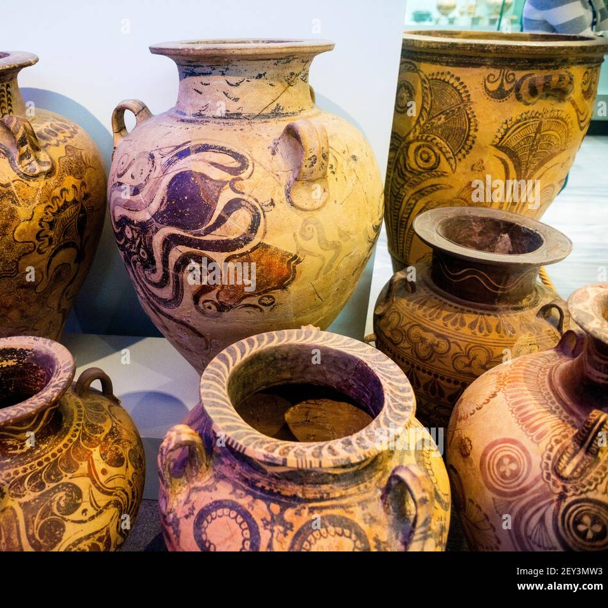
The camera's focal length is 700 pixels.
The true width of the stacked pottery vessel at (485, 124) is 0.52 m.
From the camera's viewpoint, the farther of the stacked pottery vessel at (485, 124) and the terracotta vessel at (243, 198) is the stacked pottery vessel.
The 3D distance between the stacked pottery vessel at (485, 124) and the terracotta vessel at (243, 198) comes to 0.72 m.
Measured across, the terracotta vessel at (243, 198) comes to 0.61 m.
